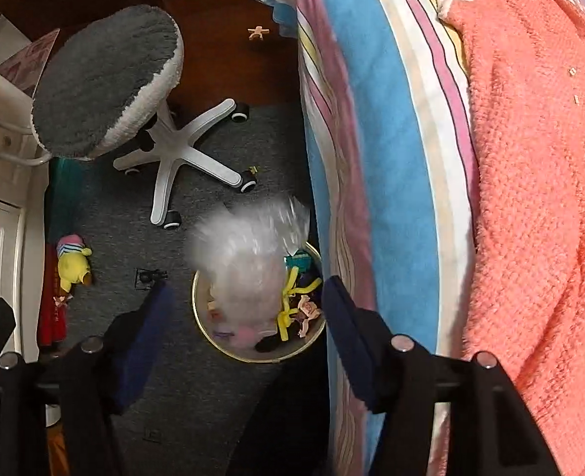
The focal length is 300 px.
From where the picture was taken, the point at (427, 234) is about 9 inches away.
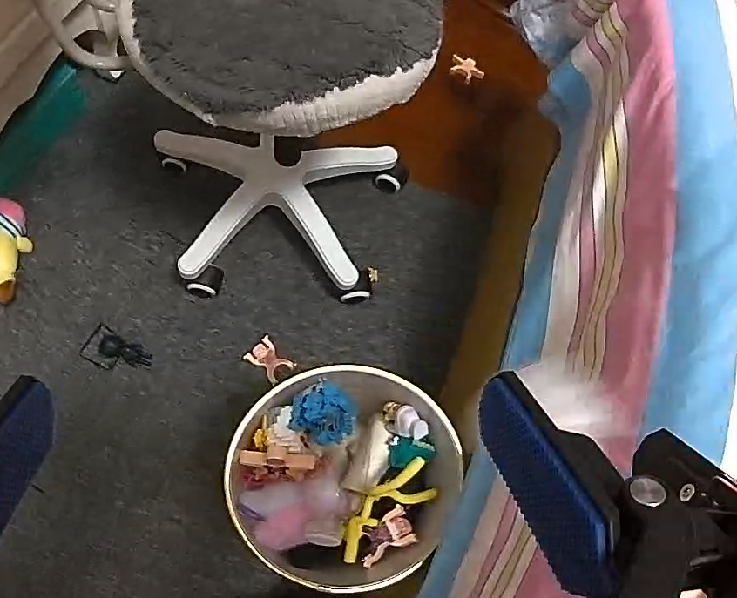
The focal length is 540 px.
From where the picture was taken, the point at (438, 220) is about 36 inches away.
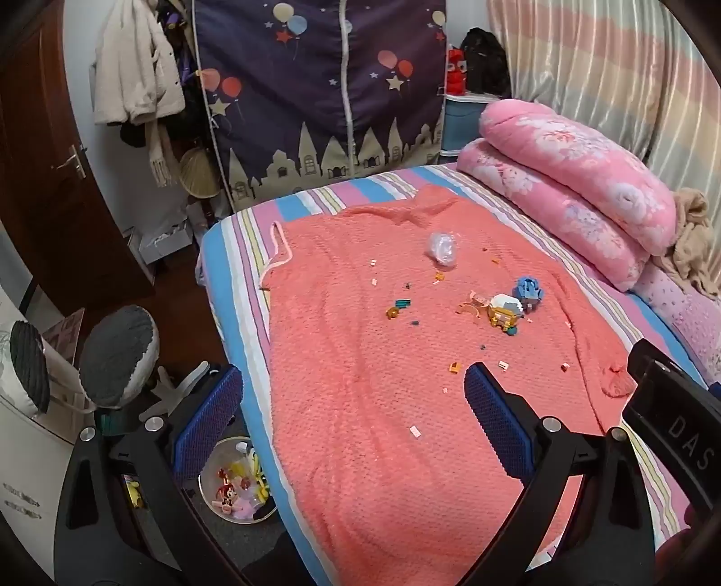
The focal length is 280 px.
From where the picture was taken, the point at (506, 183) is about 28 inches away.
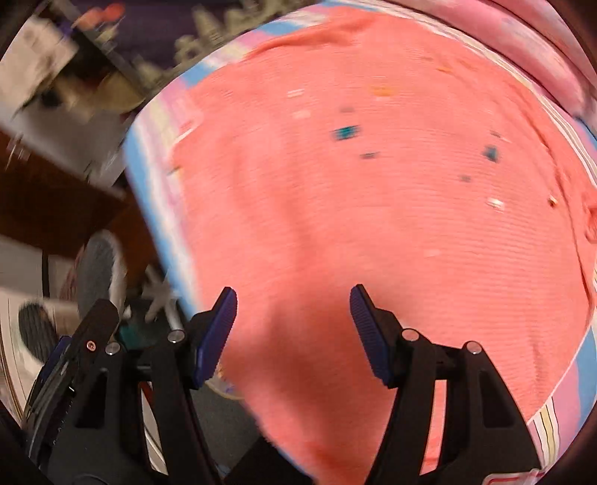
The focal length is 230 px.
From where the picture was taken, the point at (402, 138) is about 10 inches away.
